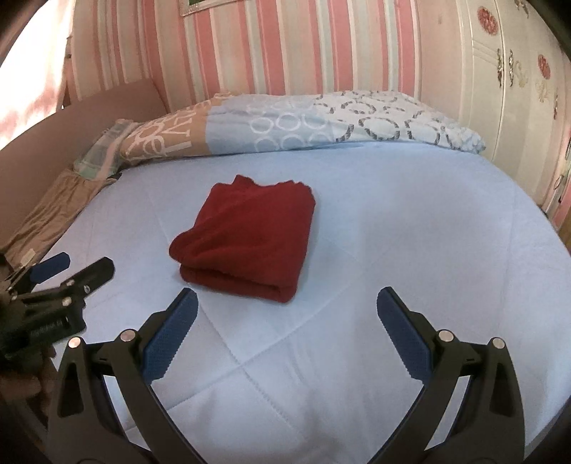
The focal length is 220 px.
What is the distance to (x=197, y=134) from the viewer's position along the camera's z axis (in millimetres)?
803

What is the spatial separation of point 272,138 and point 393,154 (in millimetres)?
448

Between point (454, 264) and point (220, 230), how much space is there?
0.432 metres

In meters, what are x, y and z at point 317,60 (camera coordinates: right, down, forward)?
(0.240, -1.263, 1.293)

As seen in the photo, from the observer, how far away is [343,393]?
7.93 inches

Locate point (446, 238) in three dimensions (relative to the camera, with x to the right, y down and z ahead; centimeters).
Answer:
(34.0, 2.1, 37.6)

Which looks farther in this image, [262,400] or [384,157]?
[384,157]

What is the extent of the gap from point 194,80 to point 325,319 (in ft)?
6.471

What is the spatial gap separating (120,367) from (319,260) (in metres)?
0.348

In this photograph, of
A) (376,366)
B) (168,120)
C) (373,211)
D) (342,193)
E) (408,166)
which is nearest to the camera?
(376,366)

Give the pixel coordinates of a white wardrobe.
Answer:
(518, 82)

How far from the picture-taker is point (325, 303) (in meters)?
0.309

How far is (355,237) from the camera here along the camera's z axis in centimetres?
41.1

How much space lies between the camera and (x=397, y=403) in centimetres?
17.7

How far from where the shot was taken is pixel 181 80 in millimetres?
1431

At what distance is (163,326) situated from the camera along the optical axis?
0.075 metres

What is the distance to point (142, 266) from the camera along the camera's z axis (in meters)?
0.392

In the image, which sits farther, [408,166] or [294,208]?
[408,166]
